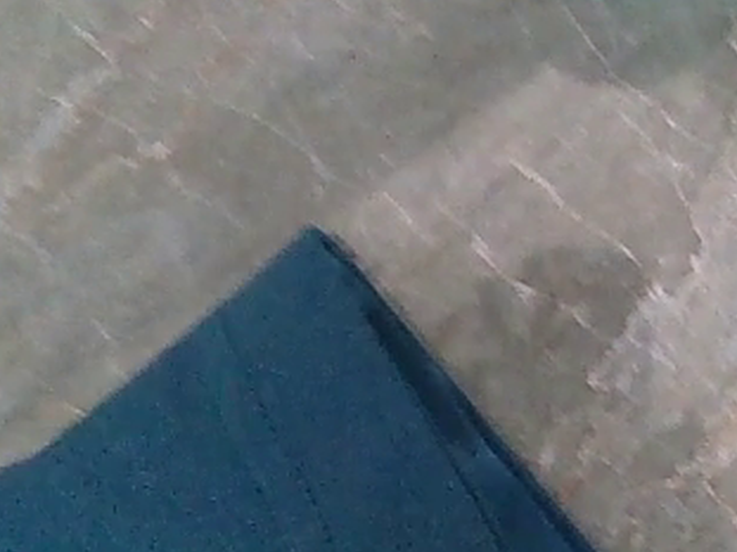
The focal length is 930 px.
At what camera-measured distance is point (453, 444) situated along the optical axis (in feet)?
0.51

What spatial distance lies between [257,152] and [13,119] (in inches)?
1.73

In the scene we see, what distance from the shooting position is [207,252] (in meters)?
0.17

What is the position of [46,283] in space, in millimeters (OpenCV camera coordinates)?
(-55, 1, 171)

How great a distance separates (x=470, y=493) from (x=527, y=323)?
1.18 inches

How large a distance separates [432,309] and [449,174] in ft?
0.07

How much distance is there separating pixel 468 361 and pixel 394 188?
0.03 meters

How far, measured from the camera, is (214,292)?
165 mm

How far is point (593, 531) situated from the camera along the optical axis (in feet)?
0.49

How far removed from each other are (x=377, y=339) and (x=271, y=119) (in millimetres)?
42

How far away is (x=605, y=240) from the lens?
15.1 cm

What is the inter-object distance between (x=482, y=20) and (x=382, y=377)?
0.205ft

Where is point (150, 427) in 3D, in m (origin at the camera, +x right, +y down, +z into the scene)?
(-0.037, 0.026, 0.165)

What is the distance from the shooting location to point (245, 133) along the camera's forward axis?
0.17 meters

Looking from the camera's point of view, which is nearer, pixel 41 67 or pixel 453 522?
pixel 453 522

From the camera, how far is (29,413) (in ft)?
0.56

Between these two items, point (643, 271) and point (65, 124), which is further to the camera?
point (65, 124)

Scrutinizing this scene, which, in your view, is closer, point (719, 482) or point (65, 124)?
point (719, 482)

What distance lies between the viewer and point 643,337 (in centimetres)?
14.9

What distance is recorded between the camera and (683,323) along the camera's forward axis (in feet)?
0.48

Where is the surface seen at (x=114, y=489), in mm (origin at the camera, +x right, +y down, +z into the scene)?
(-43, 37, 166)
